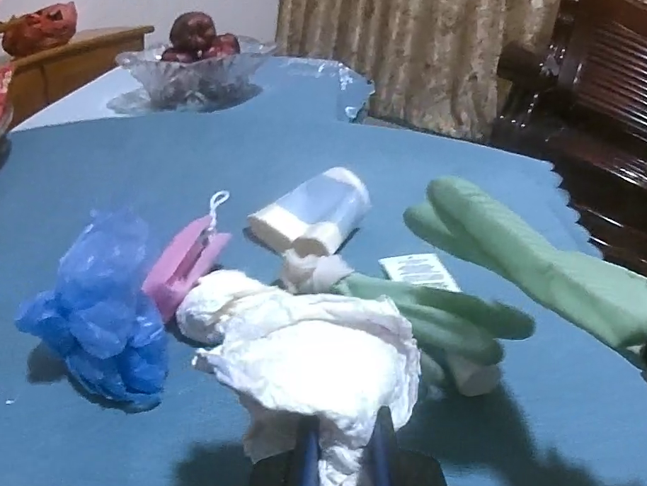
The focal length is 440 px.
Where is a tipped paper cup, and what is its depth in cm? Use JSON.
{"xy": [313, 210], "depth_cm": 32.3}
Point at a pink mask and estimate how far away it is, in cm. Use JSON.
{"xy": [185, 266], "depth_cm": 25.7}
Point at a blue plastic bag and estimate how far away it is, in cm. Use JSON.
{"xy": [100, 309], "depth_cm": 17.7}
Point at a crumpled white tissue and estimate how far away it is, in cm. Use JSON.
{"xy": [316, 351], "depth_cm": 11.8}
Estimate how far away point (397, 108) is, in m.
2.162
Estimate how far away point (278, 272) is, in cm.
30.9
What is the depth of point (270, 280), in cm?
30.2
